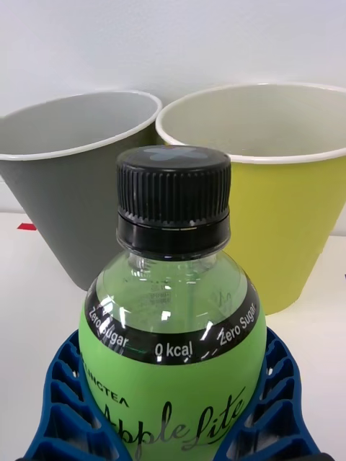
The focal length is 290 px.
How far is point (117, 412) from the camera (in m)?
0.089
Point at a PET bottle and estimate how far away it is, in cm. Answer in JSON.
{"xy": [171, 338], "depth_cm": 8.0}
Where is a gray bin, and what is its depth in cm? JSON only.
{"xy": [68, 183], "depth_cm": 27.0}
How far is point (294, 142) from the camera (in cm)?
34.5
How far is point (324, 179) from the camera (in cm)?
21.1
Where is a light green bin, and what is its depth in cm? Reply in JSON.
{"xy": [289, 194], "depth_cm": 21.9}
